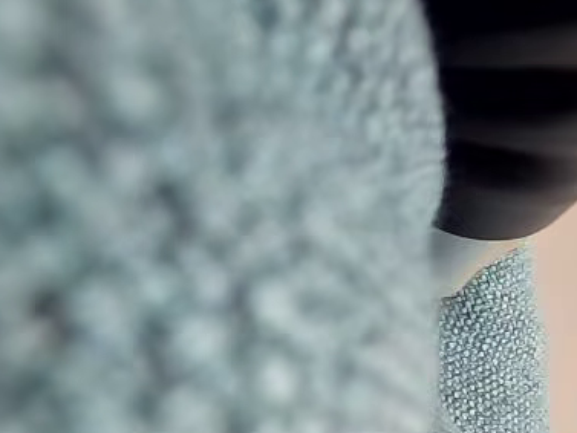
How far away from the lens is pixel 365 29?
0.228 ft

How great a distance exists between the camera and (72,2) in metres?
0.04

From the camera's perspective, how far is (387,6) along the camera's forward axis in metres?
0.06

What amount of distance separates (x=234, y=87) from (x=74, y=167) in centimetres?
2.1

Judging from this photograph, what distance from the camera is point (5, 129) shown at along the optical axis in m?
0.04

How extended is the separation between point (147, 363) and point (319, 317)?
0.91 inches

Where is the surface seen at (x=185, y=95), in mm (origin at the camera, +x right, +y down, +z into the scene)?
(-12, -13, 51)

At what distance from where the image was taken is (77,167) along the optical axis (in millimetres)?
44

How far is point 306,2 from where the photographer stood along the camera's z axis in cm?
6.3

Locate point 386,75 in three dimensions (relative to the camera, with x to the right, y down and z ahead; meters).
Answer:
(0.015, -0.021, 0.073)

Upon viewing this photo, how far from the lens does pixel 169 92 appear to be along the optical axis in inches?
1.95

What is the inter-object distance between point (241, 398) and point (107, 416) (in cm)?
1.4

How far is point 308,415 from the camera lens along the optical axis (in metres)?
0.04

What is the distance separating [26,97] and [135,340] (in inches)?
1.02

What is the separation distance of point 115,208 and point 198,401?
2.2cm

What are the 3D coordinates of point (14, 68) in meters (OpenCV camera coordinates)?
(-0.025, -0.014, 0.041)

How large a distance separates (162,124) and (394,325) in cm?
3.1

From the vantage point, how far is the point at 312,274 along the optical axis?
0.06 meters
